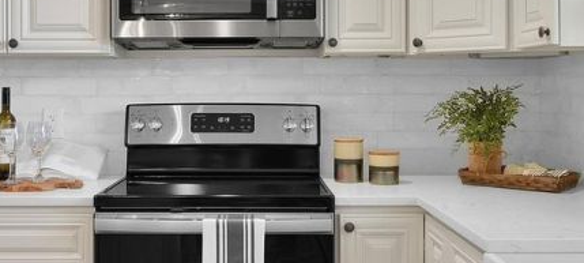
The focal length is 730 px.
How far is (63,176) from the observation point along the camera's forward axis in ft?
9.00

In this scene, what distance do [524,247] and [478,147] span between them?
3.43 ft

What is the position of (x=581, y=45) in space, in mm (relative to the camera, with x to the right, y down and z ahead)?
(829, -250, 2159)

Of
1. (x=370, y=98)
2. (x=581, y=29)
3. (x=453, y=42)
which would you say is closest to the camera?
(x=581, y=29)

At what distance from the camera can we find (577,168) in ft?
9.04

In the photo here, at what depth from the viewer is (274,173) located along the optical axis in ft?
9.63

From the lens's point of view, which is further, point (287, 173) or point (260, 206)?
point (287, 173)

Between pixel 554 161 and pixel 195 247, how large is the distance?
1.49 metres

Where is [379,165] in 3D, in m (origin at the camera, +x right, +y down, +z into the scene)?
(0.31, 0.12, 2.68)

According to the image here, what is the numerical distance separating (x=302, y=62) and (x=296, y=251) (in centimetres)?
90

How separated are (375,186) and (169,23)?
941 millimetres

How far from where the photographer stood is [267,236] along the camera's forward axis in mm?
2401

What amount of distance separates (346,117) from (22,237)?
1363 millimetres

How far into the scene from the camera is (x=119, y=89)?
2978 mm

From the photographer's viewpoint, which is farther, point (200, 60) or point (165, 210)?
point (200, 60)

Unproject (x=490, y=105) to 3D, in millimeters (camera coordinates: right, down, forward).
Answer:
(728, -100, 2764)

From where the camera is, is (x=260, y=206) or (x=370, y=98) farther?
(x=370, y=98)

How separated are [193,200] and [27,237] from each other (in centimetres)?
56

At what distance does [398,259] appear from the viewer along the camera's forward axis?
2460 millimetres

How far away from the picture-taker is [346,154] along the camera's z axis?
2778 mm

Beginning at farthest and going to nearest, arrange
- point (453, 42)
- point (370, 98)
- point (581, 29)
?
point (370, 98) > point (453, 42) > point (581, 29)

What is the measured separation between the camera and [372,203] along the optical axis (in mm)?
2446

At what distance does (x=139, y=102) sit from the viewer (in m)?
2.99
